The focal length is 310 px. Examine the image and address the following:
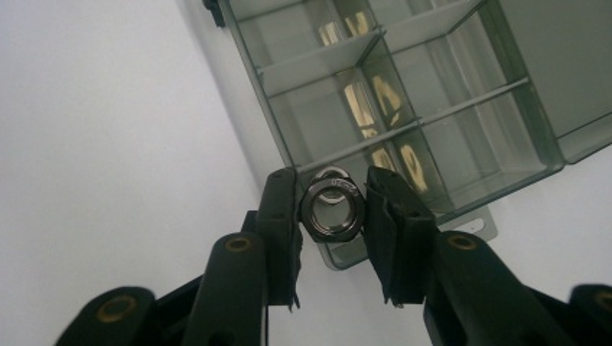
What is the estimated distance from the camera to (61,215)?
16.5 cm

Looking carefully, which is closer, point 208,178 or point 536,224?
point 208,178

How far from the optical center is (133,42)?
0.176 m

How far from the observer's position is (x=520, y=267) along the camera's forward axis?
19.5 centimetres

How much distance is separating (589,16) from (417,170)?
0.167 m

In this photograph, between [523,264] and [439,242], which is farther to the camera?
[523,264]

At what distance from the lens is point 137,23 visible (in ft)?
0.579

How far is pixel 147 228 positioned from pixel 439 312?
15.5 centimetres

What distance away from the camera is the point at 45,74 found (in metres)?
0.169

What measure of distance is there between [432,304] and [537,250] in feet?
0.585

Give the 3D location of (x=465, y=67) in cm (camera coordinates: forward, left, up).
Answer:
(19.6, -10.0, 6.6)

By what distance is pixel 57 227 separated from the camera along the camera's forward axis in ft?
0.540

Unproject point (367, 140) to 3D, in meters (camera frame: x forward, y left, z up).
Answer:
(0.170, -0.033, 0.017)

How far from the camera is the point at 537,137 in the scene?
6.36 inches

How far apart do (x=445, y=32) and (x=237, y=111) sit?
136mm

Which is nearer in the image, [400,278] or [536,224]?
[400,278]

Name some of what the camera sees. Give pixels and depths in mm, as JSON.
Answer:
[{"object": "dark metal nut", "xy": [332, 208], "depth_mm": 89}, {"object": "open compartment box", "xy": [403, 108], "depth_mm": 158}]

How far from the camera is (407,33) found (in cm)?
16.7
